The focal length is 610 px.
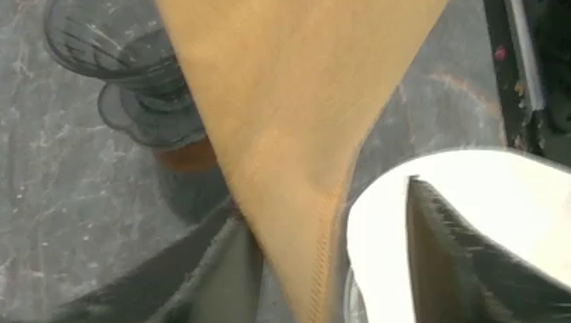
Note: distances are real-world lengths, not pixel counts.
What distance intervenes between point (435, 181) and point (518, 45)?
1.203ft

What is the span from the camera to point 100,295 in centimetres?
8.4

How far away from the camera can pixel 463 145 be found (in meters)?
0.502

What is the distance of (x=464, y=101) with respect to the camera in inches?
20.65

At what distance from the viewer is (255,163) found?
0.116 meters

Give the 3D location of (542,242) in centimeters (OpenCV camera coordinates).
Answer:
(9.1, 2.9, 21.0)

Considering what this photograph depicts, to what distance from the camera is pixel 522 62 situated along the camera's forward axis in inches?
20.92

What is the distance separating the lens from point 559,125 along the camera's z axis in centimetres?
48.8

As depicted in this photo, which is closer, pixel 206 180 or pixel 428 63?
pixel 206 180

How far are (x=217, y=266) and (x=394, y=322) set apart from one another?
0.355 feet

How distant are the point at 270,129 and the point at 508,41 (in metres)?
0.501

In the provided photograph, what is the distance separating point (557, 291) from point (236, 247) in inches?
2.51

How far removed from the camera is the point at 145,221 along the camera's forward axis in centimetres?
50.8

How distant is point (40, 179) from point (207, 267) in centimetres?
47.1

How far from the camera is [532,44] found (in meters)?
0.533

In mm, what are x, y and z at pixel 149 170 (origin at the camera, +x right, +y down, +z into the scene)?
(-113, 7, 532)

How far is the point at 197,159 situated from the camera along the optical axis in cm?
42.3

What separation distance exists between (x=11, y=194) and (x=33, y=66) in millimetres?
142

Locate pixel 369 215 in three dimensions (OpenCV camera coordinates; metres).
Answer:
(0.033, 0.021, 0.233)
